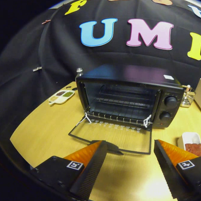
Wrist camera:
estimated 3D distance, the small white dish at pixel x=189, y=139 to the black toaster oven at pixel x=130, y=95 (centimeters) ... 32.3
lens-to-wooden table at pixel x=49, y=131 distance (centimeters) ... 36.4
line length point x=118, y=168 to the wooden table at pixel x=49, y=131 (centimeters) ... 31.5
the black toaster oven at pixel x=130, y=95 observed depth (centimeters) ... 42.2
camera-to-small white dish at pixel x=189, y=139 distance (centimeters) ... 19.7
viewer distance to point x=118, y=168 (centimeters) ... 20.2
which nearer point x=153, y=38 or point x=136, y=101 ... point x=136, y=101
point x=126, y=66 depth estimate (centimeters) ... 39.6
